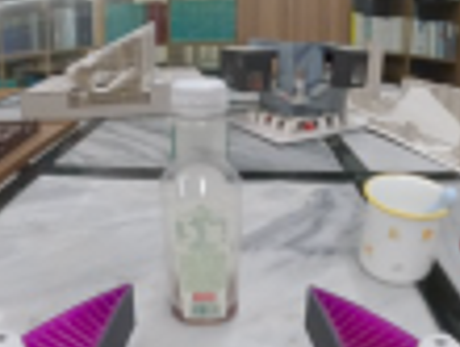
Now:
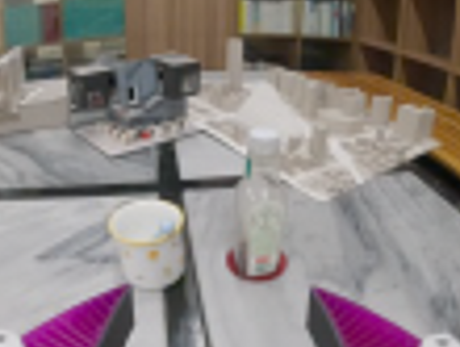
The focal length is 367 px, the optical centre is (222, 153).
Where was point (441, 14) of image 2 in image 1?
out of view
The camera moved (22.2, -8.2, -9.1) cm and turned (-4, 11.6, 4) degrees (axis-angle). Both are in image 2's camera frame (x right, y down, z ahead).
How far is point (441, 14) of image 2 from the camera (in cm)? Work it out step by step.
In image 1: out of view, so can't triangulate
Depth ≈ 207.4 cm
